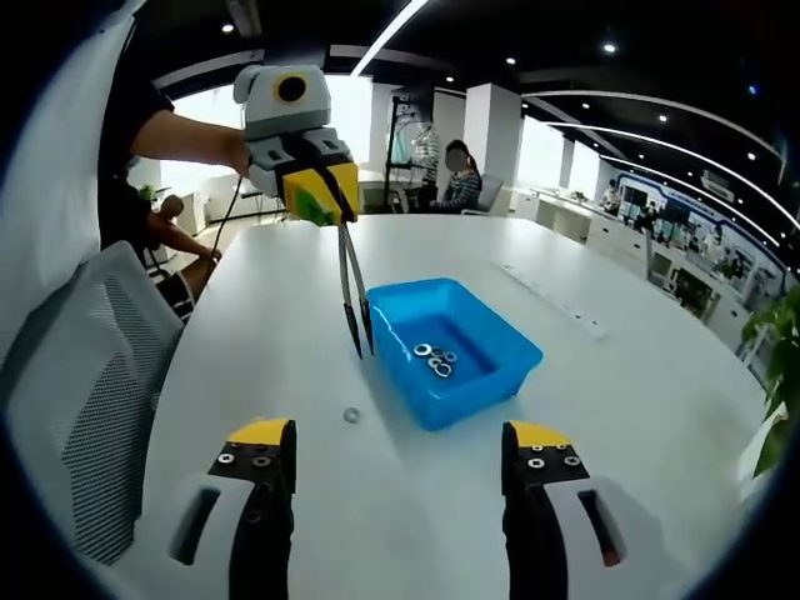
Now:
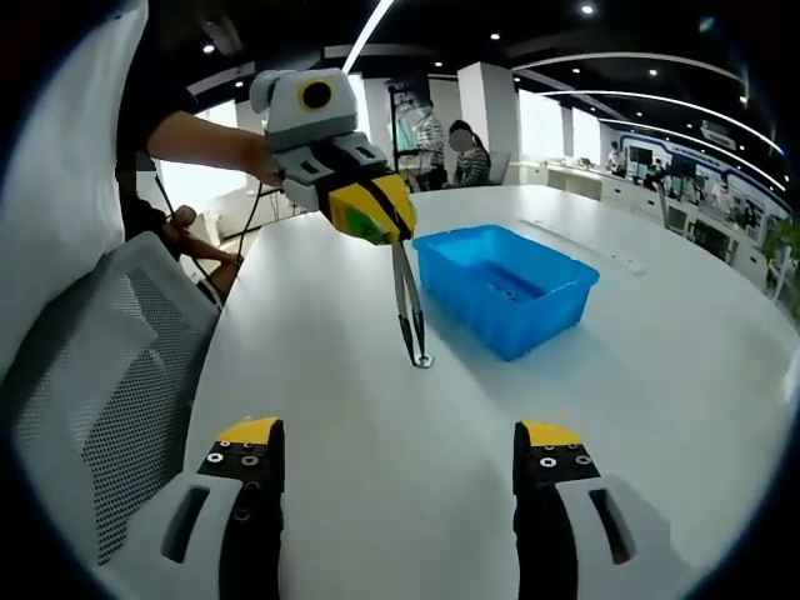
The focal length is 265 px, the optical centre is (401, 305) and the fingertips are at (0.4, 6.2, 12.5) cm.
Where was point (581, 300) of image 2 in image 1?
[517, 381]
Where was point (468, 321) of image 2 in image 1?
[399, 380]
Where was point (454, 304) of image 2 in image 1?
[389, 361]
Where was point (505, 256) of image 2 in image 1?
[458, 313]
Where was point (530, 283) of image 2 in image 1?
[477, 345]
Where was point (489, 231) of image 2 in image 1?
[445, 286]
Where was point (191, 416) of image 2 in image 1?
[153, 428]
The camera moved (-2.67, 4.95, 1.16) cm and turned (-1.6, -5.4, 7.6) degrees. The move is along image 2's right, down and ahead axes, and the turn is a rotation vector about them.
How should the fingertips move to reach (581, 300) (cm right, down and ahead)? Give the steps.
In image 1: (517, 381)
Lens distortion: too large to triangulate
Depth ≈ 19.2 cm
Right of the camera ≈ 15.7 cm
Down from the camera ≈ -0.4 cm
Offset = (right, down, depth) − fingertips = (15.7, -0.4, 19.2) − (0.4, 6.2, 12.5) = (15.3, -6.6, 6.7) cm
Between the fingers? no
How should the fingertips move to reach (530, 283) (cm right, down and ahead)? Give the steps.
In image 1: (477, 345)
Lens distortion: too large to triangulate
Depth ≈ 27.4 cm
Right of the camera ≈ 14.6 cm
Down from the camera ≈ -2.5 cm
Offset = (right, down, depth) − fingertips = (14.6, -2.5, 27.4) − (0.4, 6.2, 12.5) = (14.2, -8.7, 14.9) cm
Between the fingers? no
